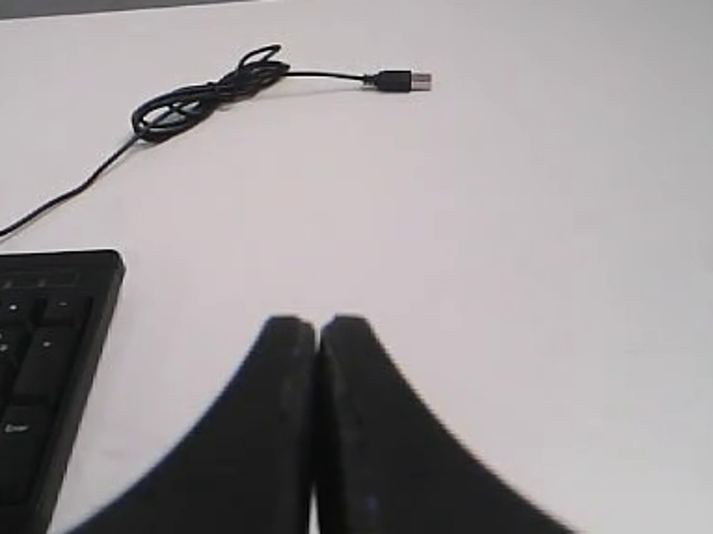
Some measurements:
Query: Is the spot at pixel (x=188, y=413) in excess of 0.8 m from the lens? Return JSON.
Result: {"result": false}
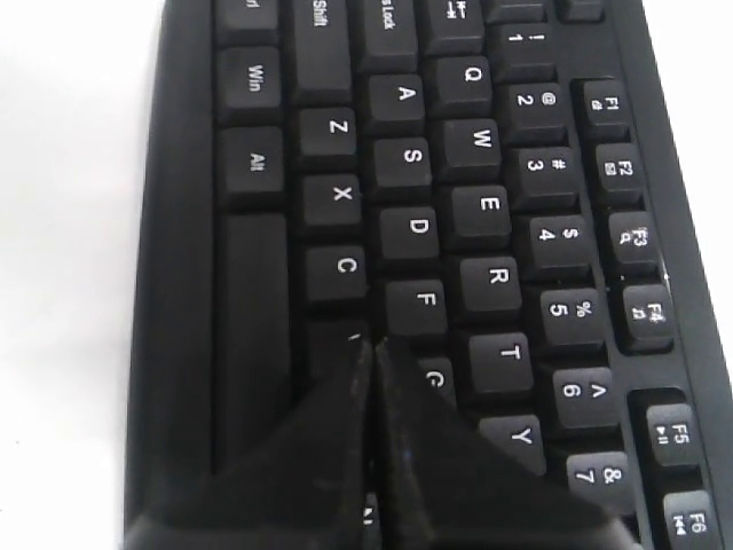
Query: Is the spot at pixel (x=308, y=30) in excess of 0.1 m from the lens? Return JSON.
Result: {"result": true}
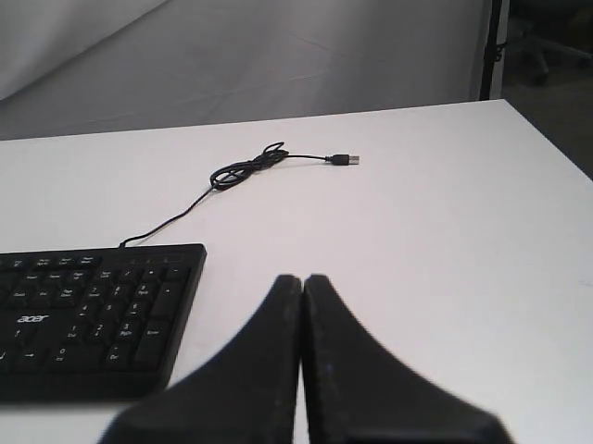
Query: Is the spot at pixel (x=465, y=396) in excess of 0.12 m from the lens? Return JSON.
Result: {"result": true}
